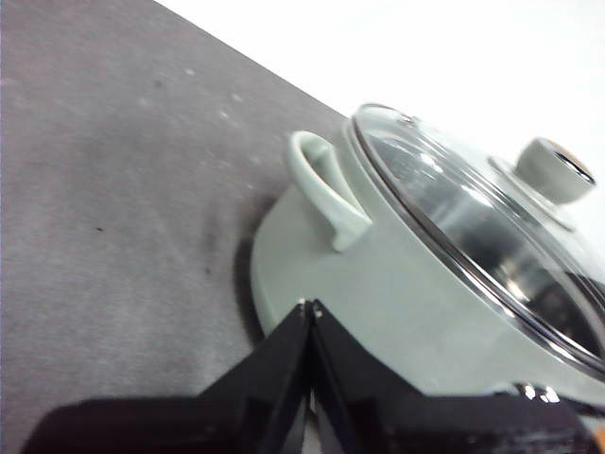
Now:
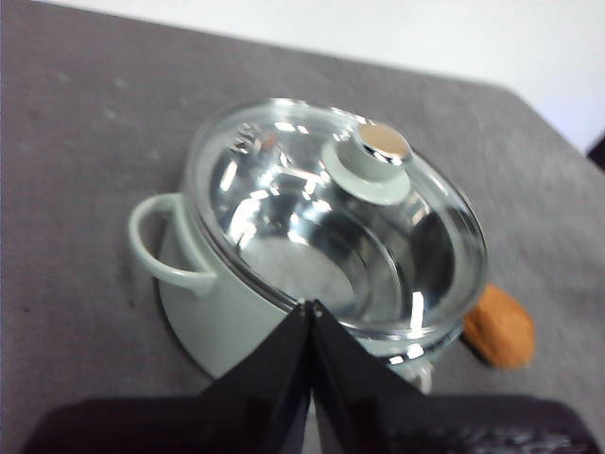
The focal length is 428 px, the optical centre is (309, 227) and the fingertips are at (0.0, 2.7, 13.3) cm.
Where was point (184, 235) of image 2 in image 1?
[338, 176]
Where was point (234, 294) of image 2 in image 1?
[392, 248]
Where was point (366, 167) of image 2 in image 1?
[547, 176]
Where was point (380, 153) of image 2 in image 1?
[570, 163]
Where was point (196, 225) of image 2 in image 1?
[359, 164]
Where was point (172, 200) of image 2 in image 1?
[325, 144]
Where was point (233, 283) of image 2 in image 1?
[396, 234]
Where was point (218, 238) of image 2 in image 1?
[391, 178]
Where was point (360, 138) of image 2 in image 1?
[551, 145]
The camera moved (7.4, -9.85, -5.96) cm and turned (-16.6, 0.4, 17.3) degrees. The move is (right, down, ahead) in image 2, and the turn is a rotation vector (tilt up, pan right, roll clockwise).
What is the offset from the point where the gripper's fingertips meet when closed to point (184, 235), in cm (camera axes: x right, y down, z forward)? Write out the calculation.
Same point in image 1: (338, 176)
Lens distortion: small
Without the rotation = (338, 176) rotated by (16.6, -0.4, -17.3) degrees = (300, 37)
Parallax in y = 37 - 235 = -198 px
Pixels from centre = 37 - 227 = -190 px
Depth = (focal length · move down - pixels from centre · move ahead) / parallax = (428 · (-9.85) - (-190) · (-5.96)) / (-198) = (-4215.8 - 1132.4) / (-198) = -5348.2 / (-198) = 27.0 cm
Right of the camera = (x - centre x) · depth / focal length = (184 - 309) · 27.0 / 428 = -7.9 cm
Down from the camera = (y - centre y) · depth / focal length = (235 - 227) · 27.0 / 428 = 0.5 cm
From the fingertips = (right, down, depth) - fingertips = (-7.9, 0.5, 27.0) - (0.0, 2.7, 13.3) = (-7.9, -2.2, 13.7) cm
Would closing now pinch that exact spot? no
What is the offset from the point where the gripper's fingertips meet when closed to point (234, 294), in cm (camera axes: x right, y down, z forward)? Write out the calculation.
Same point in image 1: (392, 248)
Lens distortion: small
Without the rotation = (392, 248) rotated by (16.6, -0.4, -17.3) degrees = (375, 97)
Parallax in y = 97 - 294 = -197 px
Pixels from centre = 97 - 227 = -130 px
Depth = (focal length · move down - pixels from centre · move ahead) / parallax = (428 · (-9.85) - (-130) · (-5.96)) / (-197) = (-4215.8 - 774.8) / (-197) = -4990.6 / (-197) = 25.3 cm
Right of the camera = (x - centre x) · depth / focal length = (234 - 309) · 25.3 / 428 = -4.4 cm
Down from the camera = (y - centre y) · depth / focal length = (294 - 227) · 25.3 / 428 = 4.0 cm
From the fingertips = (right, down, depth) - fingertips = (-4.4, 4.0, 25.3) - (0.0, 2.7, 13.3) = (-4.4, 1.3, 12.0) cm
Would closing now pinch that exact spot? no
